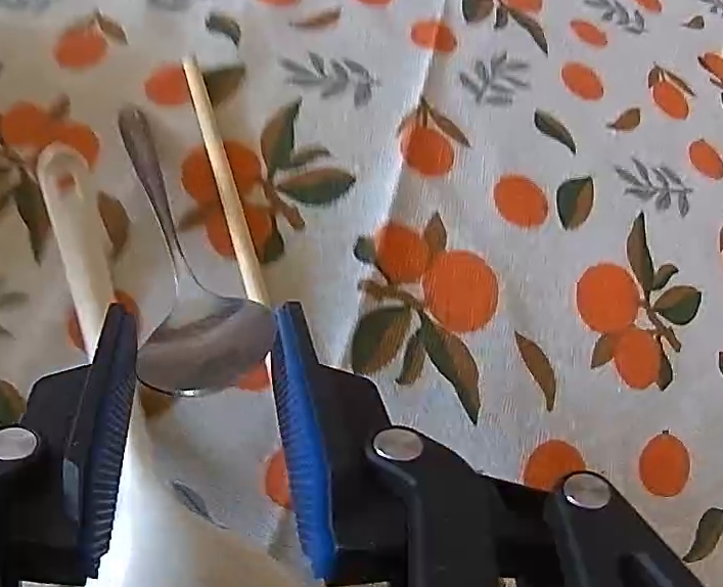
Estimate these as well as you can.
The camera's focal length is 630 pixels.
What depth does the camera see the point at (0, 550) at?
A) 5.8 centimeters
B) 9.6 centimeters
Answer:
A
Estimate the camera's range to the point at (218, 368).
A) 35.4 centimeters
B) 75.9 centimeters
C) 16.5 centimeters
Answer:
C
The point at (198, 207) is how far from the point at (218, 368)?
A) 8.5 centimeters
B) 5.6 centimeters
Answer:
B
